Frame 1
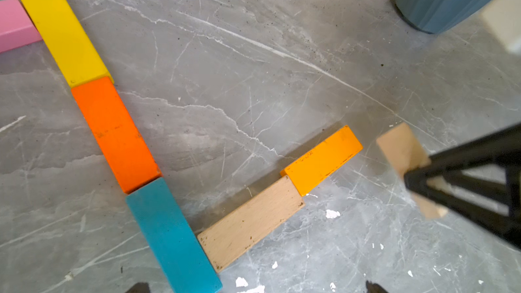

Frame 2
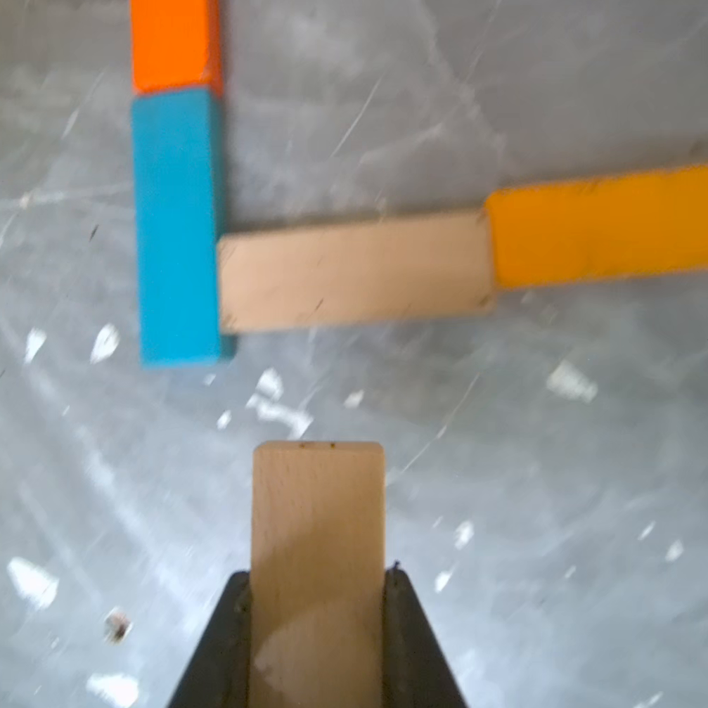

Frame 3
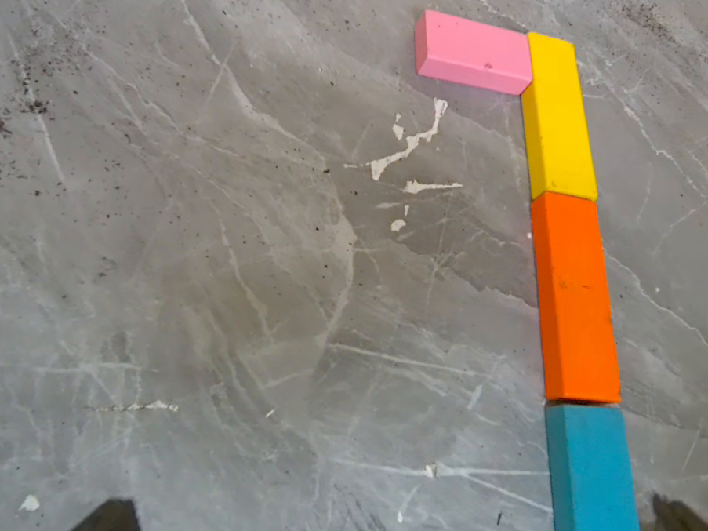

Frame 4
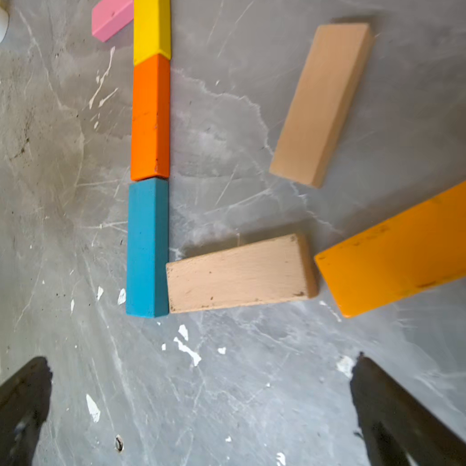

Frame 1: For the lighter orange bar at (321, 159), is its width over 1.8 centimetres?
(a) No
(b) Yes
(b)
